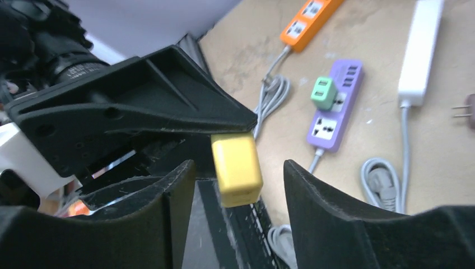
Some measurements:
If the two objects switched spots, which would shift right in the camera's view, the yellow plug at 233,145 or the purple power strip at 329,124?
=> the yellow plug
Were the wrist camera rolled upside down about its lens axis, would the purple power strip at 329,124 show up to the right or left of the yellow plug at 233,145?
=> left
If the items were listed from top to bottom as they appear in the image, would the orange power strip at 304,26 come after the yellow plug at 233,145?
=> no
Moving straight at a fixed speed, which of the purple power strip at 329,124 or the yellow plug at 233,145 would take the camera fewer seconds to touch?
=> the yellow plug
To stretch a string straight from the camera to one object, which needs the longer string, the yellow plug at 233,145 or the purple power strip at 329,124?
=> the purple power strip
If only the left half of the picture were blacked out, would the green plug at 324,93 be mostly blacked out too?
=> no
